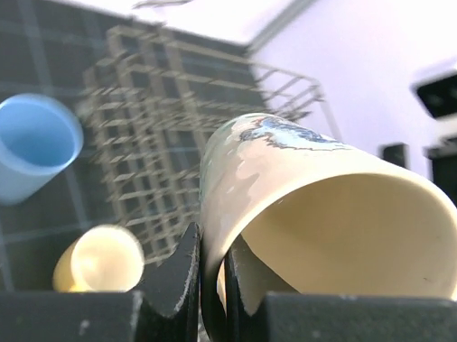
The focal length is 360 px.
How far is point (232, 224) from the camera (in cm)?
11.1
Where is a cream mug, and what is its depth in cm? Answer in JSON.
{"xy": [339, 220], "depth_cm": 17.9}
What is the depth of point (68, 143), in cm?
39.8
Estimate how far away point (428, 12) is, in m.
0.715
